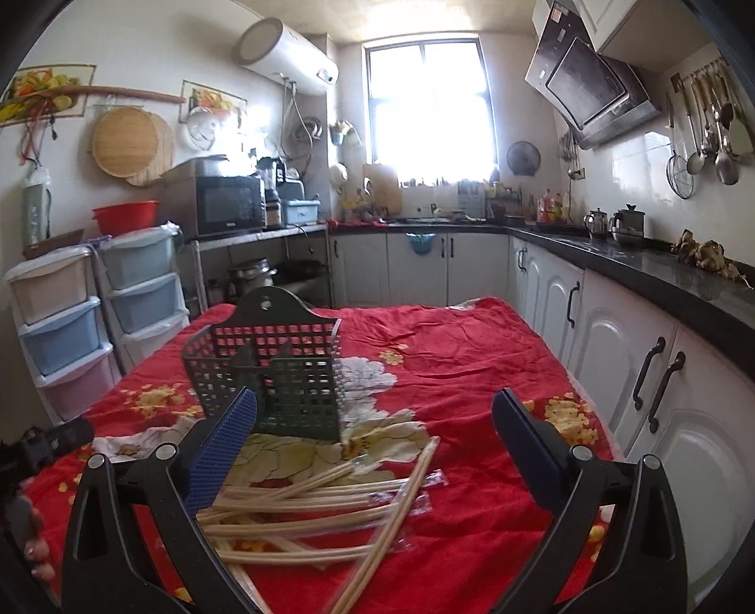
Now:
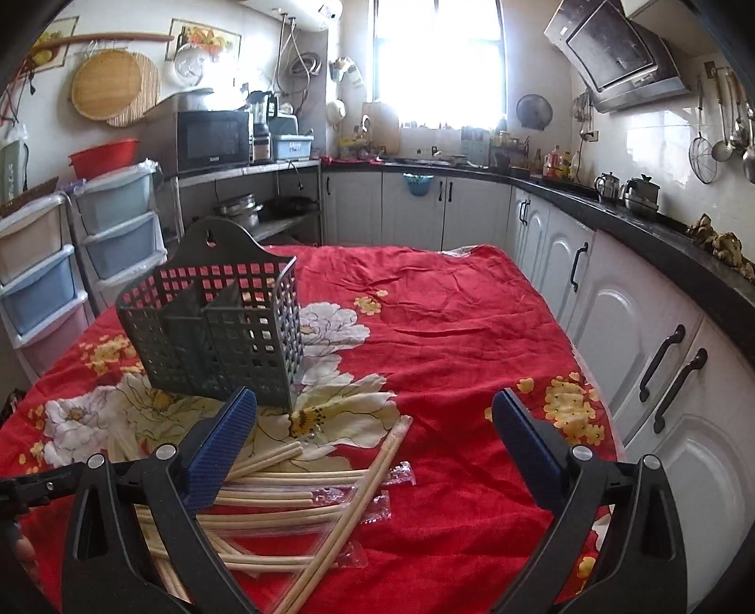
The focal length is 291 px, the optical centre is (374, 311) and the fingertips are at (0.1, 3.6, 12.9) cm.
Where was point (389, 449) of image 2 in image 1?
[424, 461]
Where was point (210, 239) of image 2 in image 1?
[265, 303]
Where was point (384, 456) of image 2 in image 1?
[421, 466]
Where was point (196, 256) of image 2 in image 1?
[252, 317]
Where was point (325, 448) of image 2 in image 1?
[373, 465]
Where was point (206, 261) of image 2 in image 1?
[260, 322]
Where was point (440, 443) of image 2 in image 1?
[463, 455]
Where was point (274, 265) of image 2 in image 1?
[322, 325]
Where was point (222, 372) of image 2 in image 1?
[282, 412]
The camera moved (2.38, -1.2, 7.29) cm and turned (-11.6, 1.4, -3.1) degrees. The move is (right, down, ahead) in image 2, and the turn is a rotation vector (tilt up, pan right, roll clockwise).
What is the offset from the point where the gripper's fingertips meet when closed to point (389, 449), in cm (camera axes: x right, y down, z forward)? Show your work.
In image 1: (424, 461)
Lens distortion: too large to triangulate
Depth: about 20.6 cm
Right of the camera: about 1.1 cm
Down from the camera: about 10.7 cm
From the fingertips = (right, down, depth) - fingertips = (1.1, 10.7, 20.6) - (0.1, 3.6, 12.9) = (1.0, 7.1, 7.7) cm
If I closed now, would that point be between the fingertips? no
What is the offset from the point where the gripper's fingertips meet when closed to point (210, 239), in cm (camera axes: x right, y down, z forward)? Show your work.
In image 1: (265, 303)
Lens distortion: too large to triangulate
Depth: about 24.6 cm
Right of the camera: about -16.2 cm
Down from the camera: about -7.0 cm
From the fingertips = (right, down, depth) - fingertips = (-16.2, -7.0, 24.6) - (0.1, 3.6, 12.9) = (-16.3, -10.6, 11.7) cm
If I closed now, would that point be between the fingertips? no
